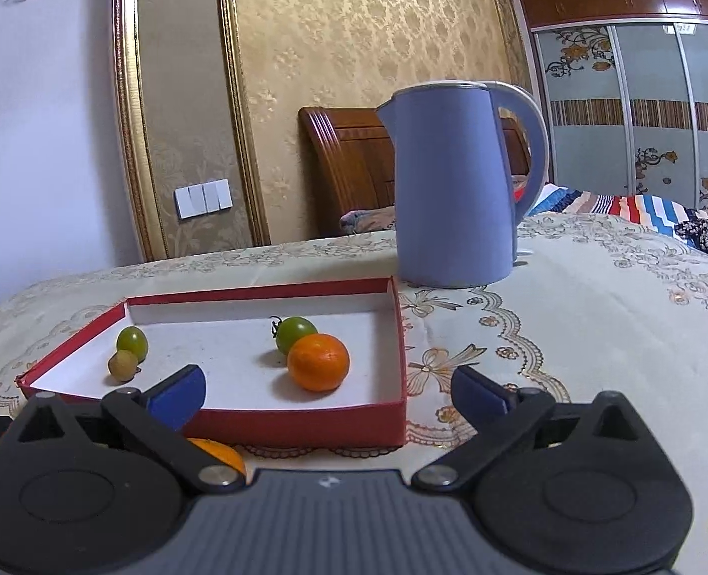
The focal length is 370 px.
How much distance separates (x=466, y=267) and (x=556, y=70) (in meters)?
3.490

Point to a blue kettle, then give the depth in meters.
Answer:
(459,184), 0.382 meters

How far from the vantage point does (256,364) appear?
0.967 ft

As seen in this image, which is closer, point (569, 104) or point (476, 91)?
point (476, 91)

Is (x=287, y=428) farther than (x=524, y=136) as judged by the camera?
No

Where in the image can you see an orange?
(217, 452)

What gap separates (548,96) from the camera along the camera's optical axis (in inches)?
112.10

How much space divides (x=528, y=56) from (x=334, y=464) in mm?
3383

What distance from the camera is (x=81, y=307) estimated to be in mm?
487

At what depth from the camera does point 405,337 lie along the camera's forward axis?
0.317 m

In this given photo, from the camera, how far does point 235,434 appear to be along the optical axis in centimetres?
20.1

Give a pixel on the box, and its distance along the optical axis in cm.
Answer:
(298, 418), 19.0 cm

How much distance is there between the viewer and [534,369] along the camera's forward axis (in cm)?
24.4

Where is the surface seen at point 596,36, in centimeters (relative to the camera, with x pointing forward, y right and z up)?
(220.4, 220.3, 216.0)

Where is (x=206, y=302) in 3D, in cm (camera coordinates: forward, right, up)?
(38.0, -15.7, -1.6)

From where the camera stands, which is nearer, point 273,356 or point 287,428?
point 287,428

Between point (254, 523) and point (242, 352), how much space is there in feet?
0.932

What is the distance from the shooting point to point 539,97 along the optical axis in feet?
9.148

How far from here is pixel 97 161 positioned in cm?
85.4

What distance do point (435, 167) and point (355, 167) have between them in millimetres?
978
